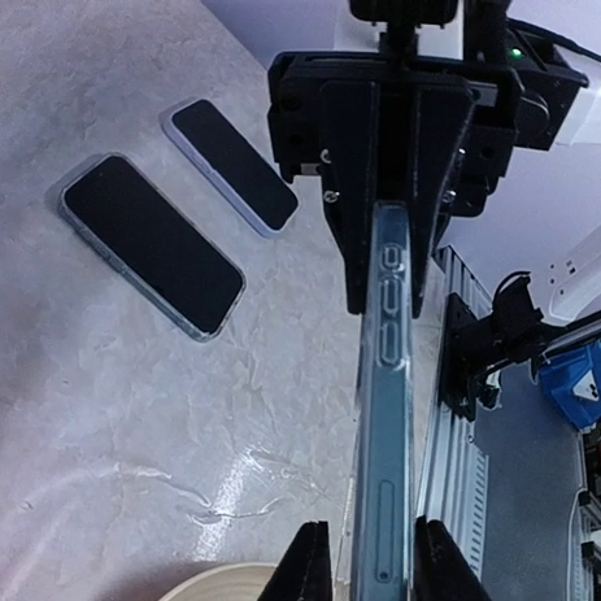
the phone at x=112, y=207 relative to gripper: Left 0.17 m / up 0.03 m / forward 0.22 m
